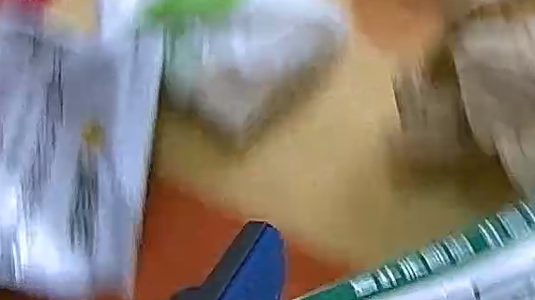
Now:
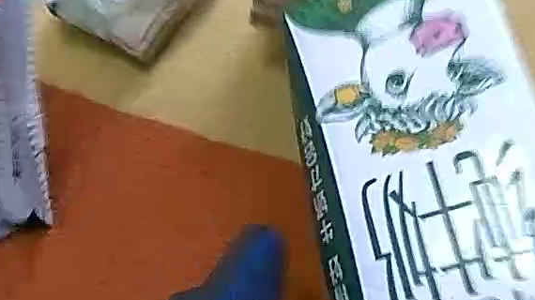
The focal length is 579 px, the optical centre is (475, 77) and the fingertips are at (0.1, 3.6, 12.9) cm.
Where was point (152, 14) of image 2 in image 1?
[257, 96]
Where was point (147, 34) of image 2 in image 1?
[249, 118]
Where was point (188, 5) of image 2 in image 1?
[294, 93]
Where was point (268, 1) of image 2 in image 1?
[425, 136]
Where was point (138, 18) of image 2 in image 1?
[235, 93]
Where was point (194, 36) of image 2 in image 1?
[299, 132]
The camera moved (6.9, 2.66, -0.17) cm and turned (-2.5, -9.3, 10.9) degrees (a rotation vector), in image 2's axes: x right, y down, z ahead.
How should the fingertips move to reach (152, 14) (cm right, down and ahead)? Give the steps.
Match in image 1: (257, 96)
Lens distortion: too large to triangulate
Depth by eye ≈ 16.3 cm
Right of the camera ≈ -10.3 cm
Down from the camera ≈ -2.0 cm
From the fingertips = (right, down, depth) − fingertips = (-10.3, -2.0, 16.3) − (0.1, 3.6, 12.9) = (-10.4, -5.6, 3.4) cm
Would the fingertips close on that exact spot? no
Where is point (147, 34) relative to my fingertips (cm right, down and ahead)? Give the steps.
Match in image 1: (249, 118)
Lens distortion: too large to triangulate
Depth by eye ≈ 16.2 cm
Right of the camera ≈ -10.4 cm
Down from the camera ≈ -1.4 cm
From the fingertips = (right, down, depth) − fingertips = (-10.4, -1.4, 16.2) − (0.1, 3.6, 12.9) = (-10.5, -5.0, 3.3) cm
Would the fingertips close on that exact spot? no
